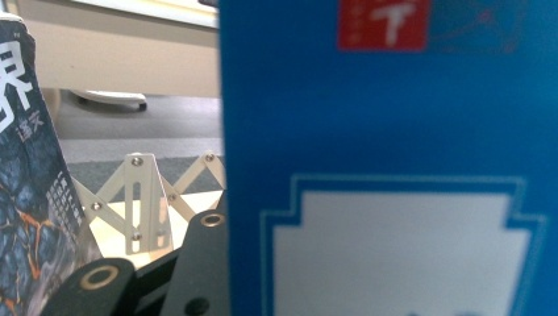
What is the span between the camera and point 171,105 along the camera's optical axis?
2065 mm

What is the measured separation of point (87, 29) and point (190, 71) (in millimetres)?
436

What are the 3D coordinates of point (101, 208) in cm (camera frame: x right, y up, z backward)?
(-16.9, -4.8, -27.0)

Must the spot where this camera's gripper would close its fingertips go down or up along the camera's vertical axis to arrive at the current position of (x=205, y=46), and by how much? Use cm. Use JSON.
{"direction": "up", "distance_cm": 54.2}

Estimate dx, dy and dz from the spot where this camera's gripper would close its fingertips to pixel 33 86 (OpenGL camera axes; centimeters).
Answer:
(-17.5, 5.6, -7.7)

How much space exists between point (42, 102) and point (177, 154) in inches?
57.38

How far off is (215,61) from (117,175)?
1.284 m

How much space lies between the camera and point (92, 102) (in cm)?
182.2

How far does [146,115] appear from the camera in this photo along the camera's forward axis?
73.29 inches

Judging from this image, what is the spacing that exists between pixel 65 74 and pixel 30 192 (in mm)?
1304

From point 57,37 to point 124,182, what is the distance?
47.67 inches

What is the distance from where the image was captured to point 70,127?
1555mm

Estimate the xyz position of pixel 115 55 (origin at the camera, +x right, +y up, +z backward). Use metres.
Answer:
(-0.713, 0.442, -1.228)

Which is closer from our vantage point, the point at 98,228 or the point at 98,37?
the point at 98,228

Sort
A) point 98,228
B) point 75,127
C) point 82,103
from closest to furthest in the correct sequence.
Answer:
point 98,228 < point 75,127 < point 82,103

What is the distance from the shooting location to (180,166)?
1.524 m

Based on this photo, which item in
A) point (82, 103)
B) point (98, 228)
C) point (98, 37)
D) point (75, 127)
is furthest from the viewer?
point (82, 103)

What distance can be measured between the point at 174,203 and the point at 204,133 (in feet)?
5.283

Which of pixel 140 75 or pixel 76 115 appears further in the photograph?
pixel 76 115

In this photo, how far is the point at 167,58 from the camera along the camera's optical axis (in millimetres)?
1326

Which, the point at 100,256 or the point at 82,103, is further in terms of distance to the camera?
the point at 82,103

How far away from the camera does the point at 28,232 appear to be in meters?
0.176

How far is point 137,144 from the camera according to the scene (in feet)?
5.190

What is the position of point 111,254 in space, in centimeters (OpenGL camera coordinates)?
(-19.8, -11.3, -33.2)

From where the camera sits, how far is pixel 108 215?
0.910ft

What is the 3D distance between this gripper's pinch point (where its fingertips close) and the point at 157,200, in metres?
0.224
